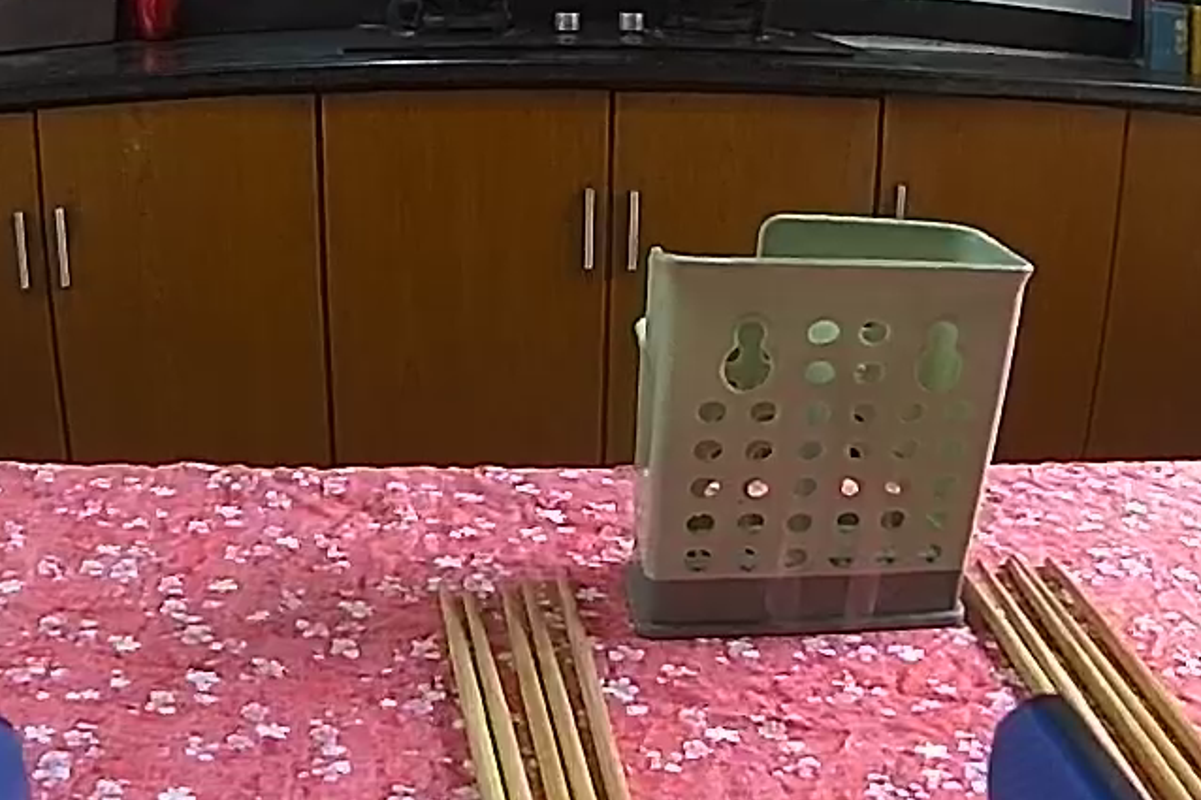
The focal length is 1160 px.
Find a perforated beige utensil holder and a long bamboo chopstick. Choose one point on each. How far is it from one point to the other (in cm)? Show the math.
Perforated beige utensil holder: pixel (817, 384), depth ~ 38.6 cm
Long bamboo chopstick: pixel (588, 674), depth ~ 38.9 cm
Offset in the image plane ~ 12.6 cm
Depth offset = 38.9 - 38.6 = 0.3 cm
Total distance = sqrt(offset in the image plane**2 + depth offset**2) = sqrt(12.6**2 + 0.3**2) = 12.6 cm
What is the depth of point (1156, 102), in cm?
153.2
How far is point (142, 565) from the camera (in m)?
0.462
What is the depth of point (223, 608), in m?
0.433
